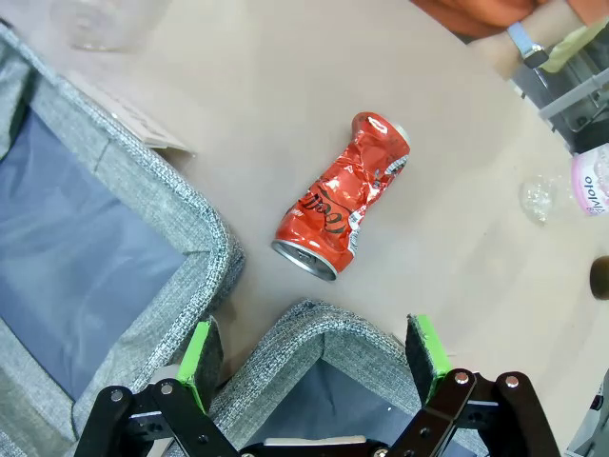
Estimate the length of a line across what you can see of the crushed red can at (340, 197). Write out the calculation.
Real span: about 12.4 cm
Opposite edges: (302, 267), (384, 118)
Apparent span = sqrt((384 - 302)^2 + (267 - 118)^2) = 170 px
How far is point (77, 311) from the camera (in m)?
0.226
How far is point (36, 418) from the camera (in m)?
0.185
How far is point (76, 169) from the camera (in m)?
0.238
